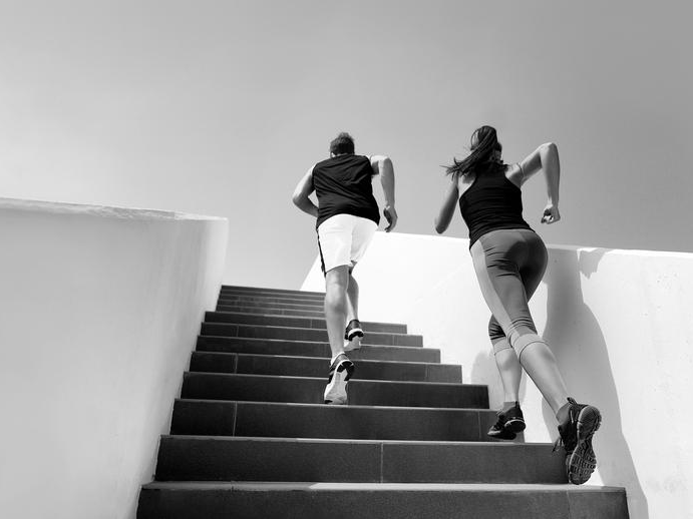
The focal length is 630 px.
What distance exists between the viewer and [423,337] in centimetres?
443

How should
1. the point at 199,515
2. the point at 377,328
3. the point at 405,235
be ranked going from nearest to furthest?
the point at 199,515
the point at 377,328
the point at 405,235

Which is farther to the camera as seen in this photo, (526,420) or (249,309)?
(249,309)

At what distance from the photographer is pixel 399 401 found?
305 centimetres

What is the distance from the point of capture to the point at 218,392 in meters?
3.03

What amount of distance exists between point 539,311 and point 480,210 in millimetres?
550

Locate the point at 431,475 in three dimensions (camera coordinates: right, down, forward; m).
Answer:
(0.32, 0.80, 2.32)

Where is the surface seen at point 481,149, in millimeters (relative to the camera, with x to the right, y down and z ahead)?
(617, -504, 2826)

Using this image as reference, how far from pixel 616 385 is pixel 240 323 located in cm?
315

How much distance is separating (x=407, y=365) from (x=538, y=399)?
93cm

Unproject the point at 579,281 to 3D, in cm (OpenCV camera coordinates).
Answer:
(95, 9, 247)

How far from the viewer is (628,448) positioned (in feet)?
6.76

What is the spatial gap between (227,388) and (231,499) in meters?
1.10

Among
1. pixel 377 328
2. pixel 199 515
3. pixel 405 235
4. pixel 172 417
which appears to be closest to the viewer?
pixel 199 515

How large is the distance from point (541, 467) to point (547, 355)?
0.47 metres

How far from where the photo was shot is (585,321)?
94.4 inches

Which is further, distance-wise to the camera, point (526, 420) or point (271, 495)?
point (526, 420)

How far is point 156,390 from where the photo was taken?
2202mm

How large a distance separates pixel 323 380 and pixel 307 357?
2.15ft

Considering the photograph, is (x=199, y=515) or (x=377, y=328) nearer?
(x=199, y=515)

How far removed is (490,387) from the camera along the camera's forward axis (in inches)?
122

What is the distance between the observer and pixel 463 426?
2.75 metres

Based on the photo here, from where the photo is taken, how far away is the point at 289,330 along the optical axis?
436cm
